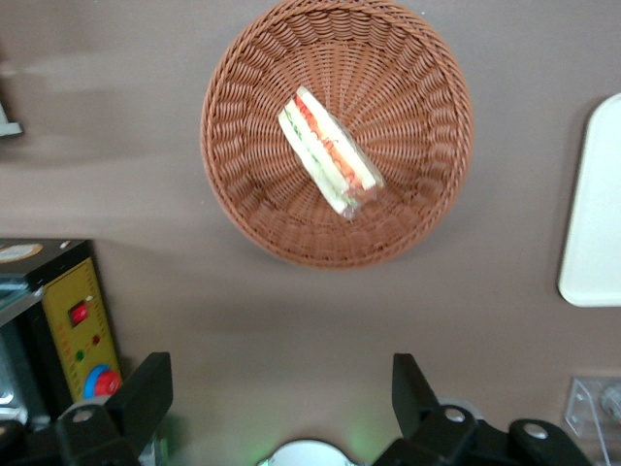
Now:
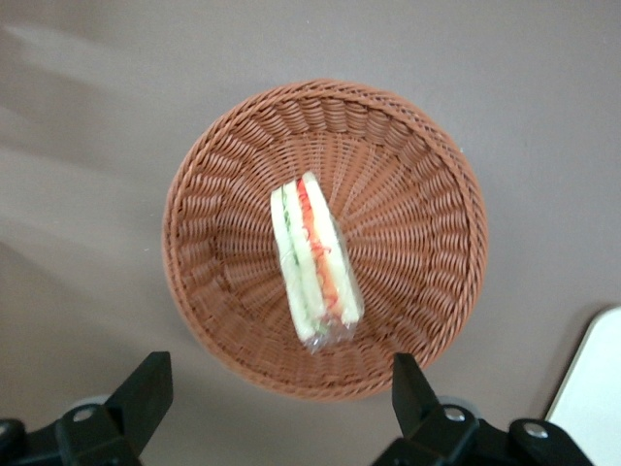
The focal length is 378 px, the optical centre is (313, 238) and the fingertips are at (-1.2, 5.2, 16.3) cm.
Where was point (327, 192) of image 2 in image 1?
[321, 98]
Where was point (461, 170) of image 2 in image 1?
[423, 31]
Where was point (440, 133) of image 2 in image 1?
[394, 7]
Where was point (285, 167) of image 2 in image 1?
[281, 91]
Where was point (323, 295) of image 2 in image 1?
[343, 175]
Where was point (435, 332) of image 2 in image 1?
[447, 178]
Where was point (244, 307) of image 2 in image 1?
[292, 217]
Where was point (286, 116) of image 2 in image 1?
[264, 47]
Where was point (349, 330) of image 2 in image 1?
[372, 192]
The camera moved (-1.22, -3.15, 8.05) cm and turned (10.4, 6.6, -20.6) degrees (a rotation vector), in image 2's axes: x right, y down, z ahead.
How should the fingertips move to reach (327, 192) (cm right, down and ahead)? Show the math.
Match in image 1: (321, 98)
Lens distortion: small, but there's too little parallax to triangulate reliably
Estimated depth ≈ 36.9 cm
Right of the camera = (x - centre x) · depth / focal length = (327 - 313) · 36.9 / 378 = 1.4 cm
Down from the camera = (y - centre y) · depth / focal length = (192 - 238) · 36.9 / 378 = -4.5 cm
From the fingertips = (right, down, depth) - fingertips = (1.4, -4.5, 36.9) - (-1.2, 5.2, 16.3) = (2.6, -9.7, 20.6) cm
Would closing now pinch that exact spot? no
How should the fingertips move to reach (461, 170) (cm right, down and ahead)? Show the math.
Match in image 1: (423, 31)
Lens distortion: small
Without the rotation = (423, 31) rotated by (-10.4, -6.6, 20.6) degrees = (419, 155)
Parallax in x = 419 - 461 = -42 px
Pixels from centre = 419 - 313 = 106 px
Depth = (focal length · move right - pixels from centre · move ahead) / parallax = (378 · (-1.22) - 106 · 8.05) / (-42) = (-461.16 - 853.3) / (-42) = -1314.46 / (-42) = 31.3 cm
Right of the camera = (x - centre x) · depth / focal length = (461 - 313) · 31.3 / 378 = 12.3 cm
Down from the camera = (y - centre y) · depth / focal length = (170 - 238) · 31.3 / 378 = -5.6 cm
From the fingertips = (right, down, depth) - fingertips = (12.3, -5.6, 31.3) - (-1.2, 5.2, 16.3) = (13.5, -10.8, 15.0) cm
Would closing now pinch that exact spot? no
